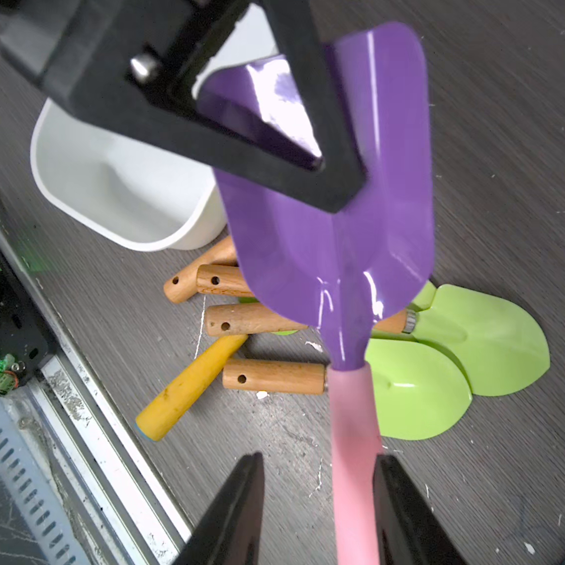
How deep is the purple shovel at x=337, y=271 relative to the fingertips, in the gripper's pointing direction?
approximately 4.7 centimetres
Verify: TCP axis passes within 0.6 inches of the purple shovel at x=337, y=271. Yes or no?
no
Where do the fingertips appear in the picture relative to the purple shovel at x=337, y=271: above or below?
below
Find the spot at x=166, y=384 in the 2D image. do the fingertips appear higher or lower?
lower
